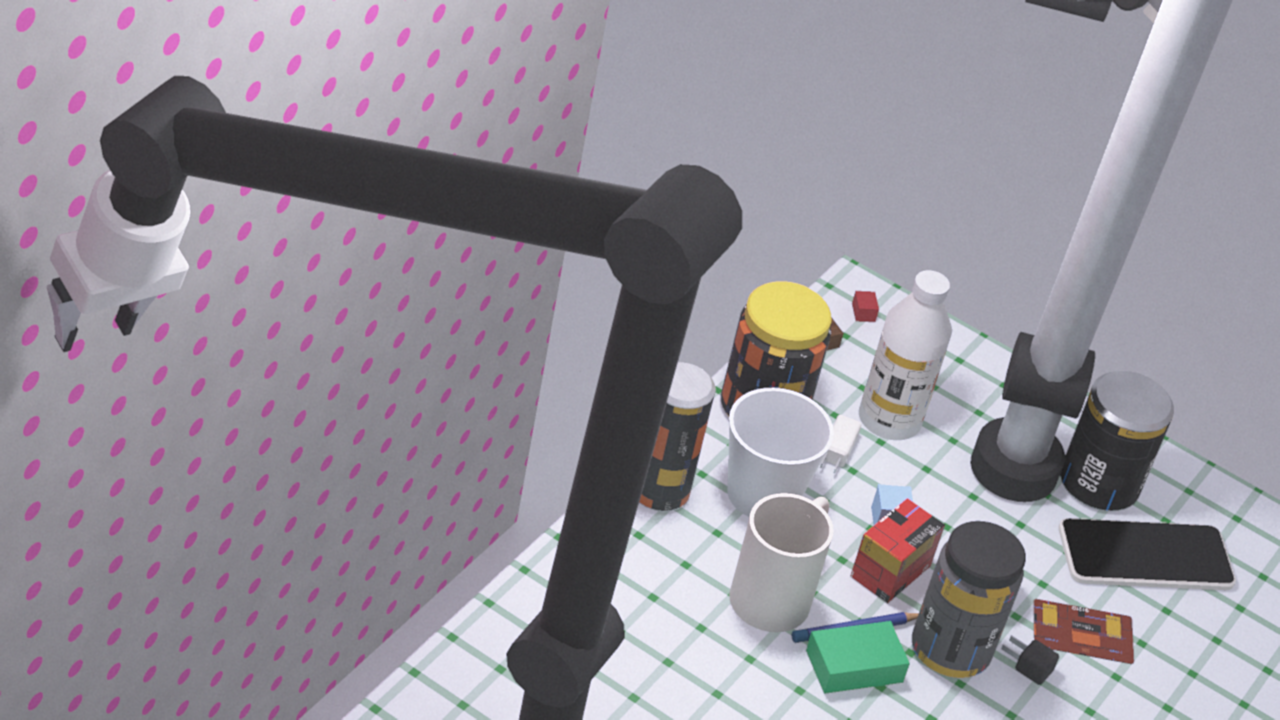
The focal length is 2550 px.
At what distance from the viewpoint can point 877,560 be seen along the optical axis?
2124 mm

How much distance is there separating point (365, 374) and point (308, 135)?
810 mm

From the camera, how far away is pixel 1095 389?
2.213 m

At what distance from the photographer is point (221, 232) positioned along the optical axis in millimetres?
2081

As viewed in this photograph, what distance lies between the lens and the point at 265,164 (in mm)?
1660

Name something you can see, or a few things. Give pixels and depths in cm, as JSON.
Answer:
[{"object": "card", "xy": [1084, 631], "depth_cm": 215.3}, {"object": "block", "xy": [865, 306], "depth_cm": 238.6}]

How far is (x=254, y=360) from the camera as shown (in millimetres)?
2242

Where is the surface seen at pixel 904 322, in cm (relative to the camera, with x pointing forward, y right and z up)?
(220.7, 22.9, 3.2)

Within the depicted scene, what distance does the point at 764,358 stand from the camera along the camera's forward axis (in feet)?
7.213

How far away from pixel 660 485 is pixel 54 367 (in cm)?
51.4

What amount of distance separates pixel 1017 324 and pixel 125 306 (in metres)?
1.744

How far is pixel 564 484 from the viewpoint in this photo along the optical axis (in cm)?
305.6

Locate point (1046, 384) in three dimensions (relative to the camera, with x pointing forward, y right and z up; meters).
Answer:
(2.168, 0.346, -0.021)

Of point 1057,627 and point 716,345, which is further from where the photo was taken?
point 716,345

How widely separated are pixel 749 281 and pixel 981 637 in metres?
1.368

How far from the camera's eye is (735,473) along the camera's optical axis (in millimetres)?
2166

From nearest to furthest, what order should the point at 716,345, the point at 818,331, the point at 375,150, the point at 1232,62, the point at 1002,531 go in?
the point at 375,150
the point at 1002,531
the point at 818,331
the point at 716,345
the point at 1232,62

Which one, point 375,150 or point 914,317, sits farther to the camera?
point 914,317
